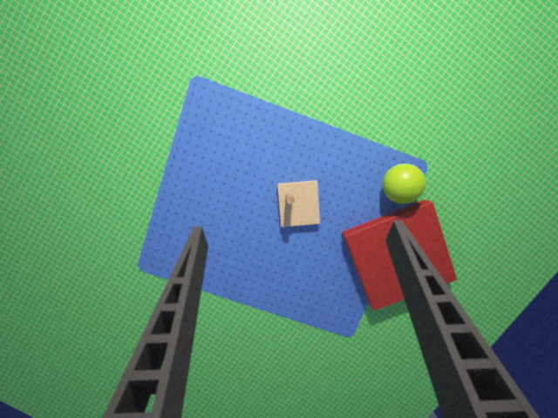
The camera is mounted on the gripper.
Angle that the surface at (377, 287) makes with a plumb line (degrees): 90
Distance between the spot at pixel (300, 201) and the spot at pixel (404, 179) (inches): 6
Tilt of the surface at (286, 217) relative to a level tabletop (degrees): 0
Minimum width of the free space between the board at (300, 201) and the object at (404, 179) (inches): 3
